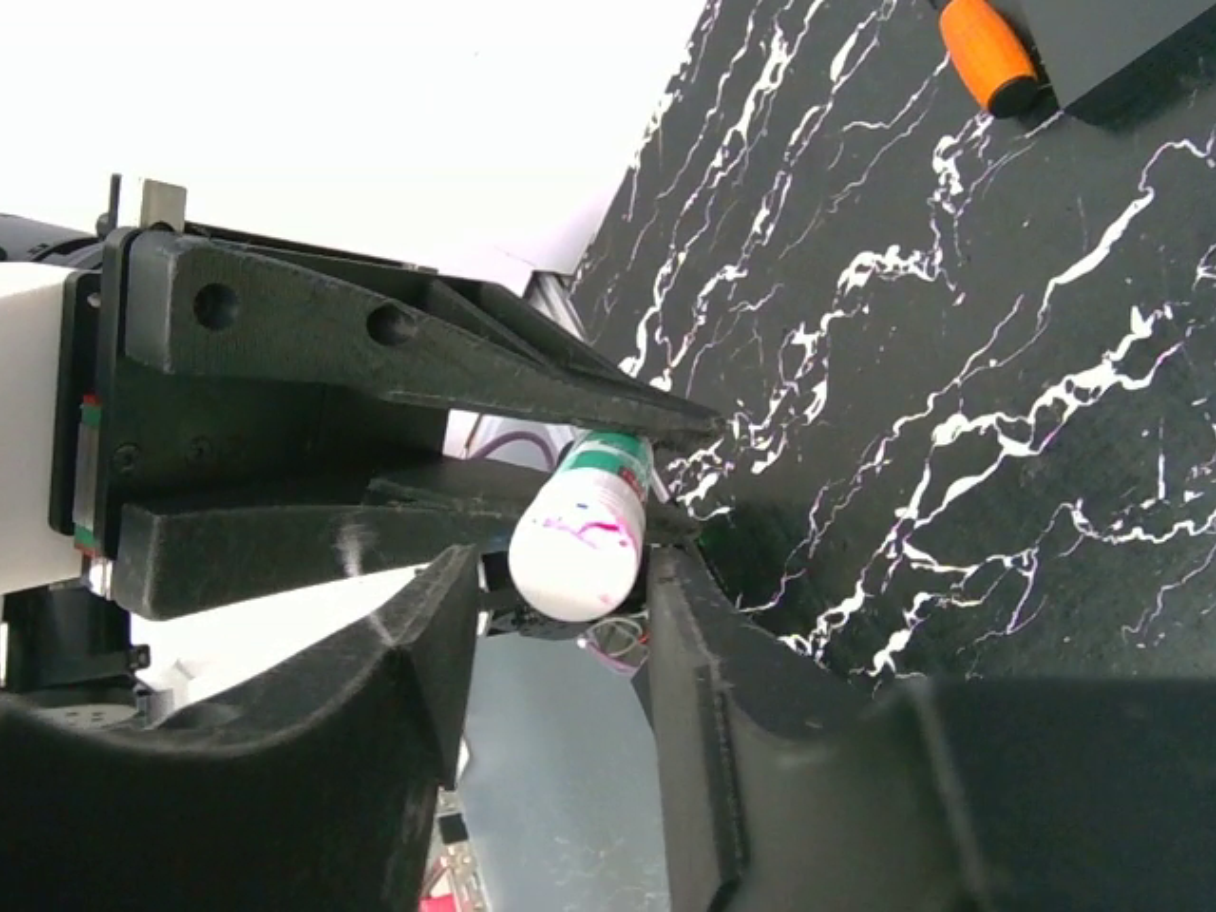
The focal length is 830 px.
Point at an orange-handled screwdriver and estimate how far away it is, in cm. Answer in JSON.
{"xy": [988, 56], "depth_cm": 36.2}
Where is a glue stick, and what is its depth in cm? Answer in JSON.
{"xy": [580, 527], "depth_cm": 12.4}
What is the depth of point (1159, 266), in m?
0.326
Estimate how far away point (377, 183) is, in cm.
63.3
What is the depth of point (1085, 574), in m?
0.347
